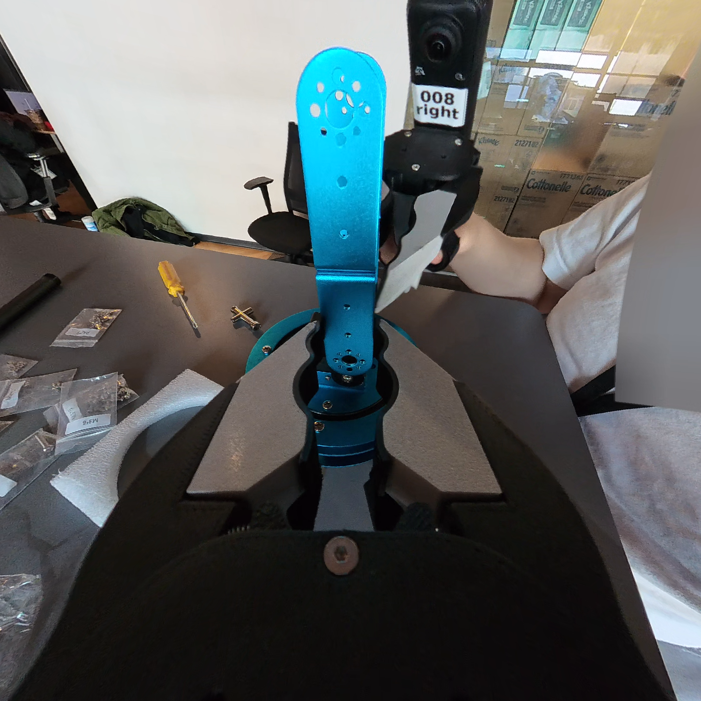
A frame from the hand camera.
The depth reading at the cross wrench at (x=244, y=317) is 0.33m.
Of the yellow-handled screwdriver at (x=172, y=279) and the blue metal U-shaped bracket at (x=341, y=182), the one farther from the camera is the yellow-handled screwdriver.
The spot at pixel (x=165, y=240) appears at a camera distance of 2.71m.
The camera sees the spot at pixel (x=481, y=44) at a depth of 0.17m.
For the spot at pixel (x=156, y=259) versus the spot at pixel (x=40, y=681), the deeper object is the spot at pixel (x=156, y=259).
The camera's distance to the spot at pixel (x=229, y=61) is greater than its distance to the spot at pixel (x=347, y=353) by 1.68m.
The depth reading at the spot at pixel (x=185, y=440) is 0.08m.
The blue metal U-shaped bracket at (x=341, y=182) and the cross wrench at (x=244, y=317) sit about 0.26m from each other.
